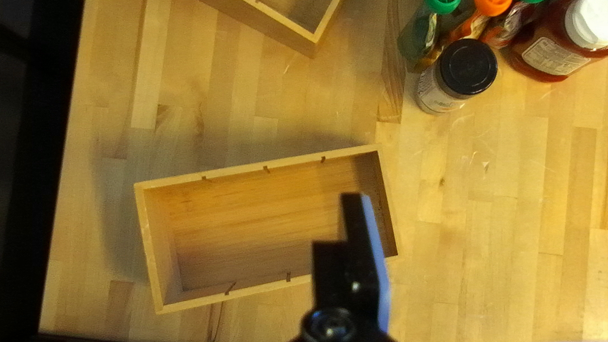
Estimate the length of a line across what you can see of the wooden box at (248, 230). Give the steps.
Actual span ≈ 26.3 cm
Endpoints: (144, 248), (388, 207)
Span in pixels = √((388 - 144)² + (248 - 207)²) = 247 px
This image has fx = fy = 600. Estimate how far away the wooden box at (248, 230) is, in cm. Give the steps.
Depth = focal length · actual span / span in pixels = 600 · 26.3 / 247 = 63.9 cm
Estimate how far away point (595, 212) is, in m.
0.677
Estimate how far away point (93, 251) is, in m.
0.678
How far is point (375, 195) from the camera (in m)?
0.664
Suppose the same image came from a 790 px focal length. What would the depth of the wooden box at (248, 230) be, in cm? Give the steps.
Depth = focal length · actual span / span in pixels = 790 · 26.3 / 247 = 84.1 cm
